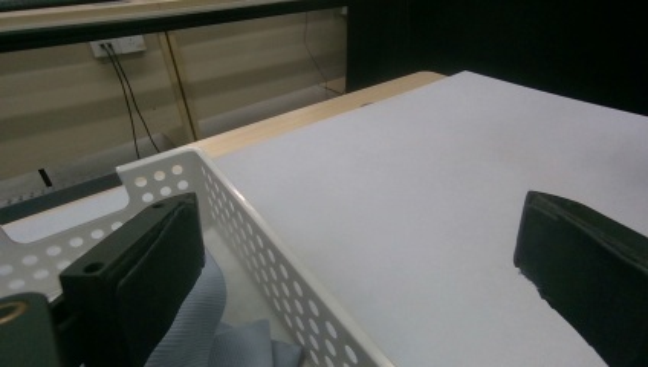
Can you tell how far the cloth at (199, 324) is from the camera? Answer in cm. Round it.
15
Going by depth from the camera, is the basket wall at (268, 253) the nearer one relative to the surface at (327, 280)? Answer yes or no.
Yes.
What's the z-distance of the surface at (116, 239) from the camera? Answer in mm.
66
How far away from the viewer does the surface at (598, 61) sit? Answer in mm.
754
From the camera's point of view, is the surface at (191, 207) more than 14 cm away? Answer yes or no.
No.
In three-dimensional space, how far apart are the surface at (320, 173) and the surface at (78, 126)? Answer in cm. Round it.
123
